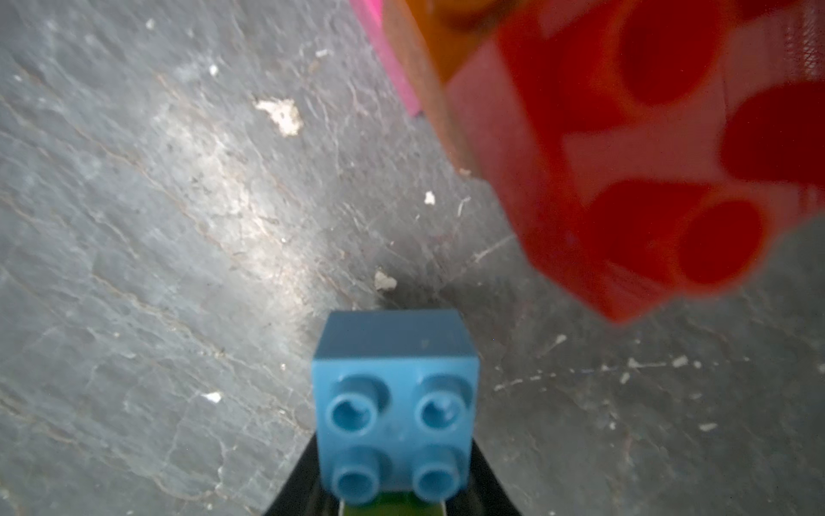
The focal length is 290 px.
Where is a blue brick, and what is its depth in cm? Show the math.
Pixel: (394, 371)
Endpoints: (315, 410), (475, 407)
Span in the image = √((475 − 315)² + (410 − 407)²) = 160 px
Real span ≈ 3.3 cm
Distance = focal length × real span ÷ span in the image = 290 × 3.3 ÷ 160 = 6.0 cm
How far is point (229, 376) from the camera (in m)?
0.099
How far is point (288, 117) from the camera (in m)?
0.076
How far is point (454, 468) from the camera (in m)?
0.061
